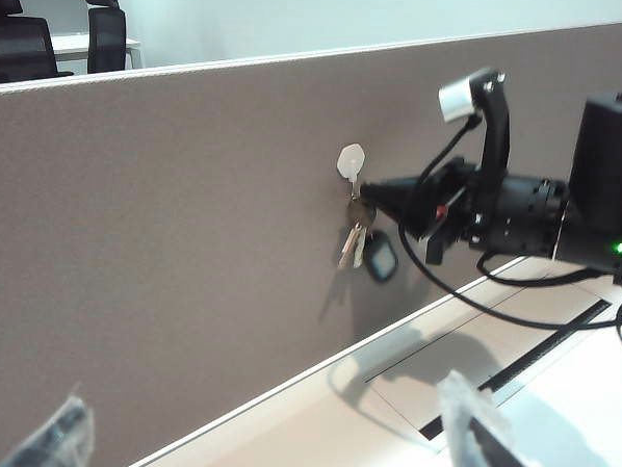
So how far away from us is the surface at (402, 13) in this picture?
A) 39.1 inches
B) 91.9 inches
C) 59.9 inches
C

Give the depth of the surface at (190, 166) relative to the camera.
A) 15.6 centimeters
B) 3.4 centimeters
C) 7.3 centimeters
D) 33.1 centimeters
D

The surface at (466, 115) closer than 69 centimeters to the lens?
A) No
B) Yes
B

